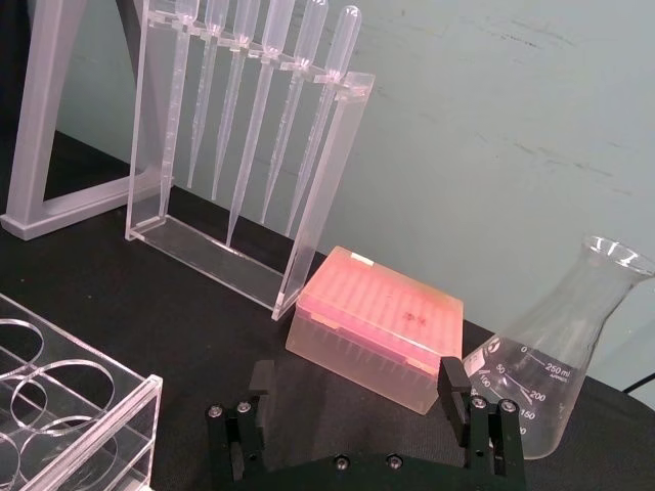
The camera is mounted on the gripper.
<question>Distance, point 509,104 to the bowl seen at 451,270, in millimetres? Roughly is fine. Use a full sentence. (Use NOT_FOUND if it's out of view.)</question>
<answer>NOT_FOUND</answer>
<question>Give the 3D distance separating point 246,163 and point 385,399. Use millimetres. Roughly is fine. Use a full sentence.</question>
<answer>Point 246,163 and point 385,399 are 206 millimeters apart.</answer>
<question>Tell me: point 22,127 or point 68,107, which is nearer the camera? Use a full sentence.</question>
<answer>Of point 22,127 and point 68,107, nearest the camera position is point 22,127.</answer>
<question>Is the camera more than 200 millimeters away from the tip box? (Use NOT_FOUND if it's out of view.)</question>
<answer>yes</answer>
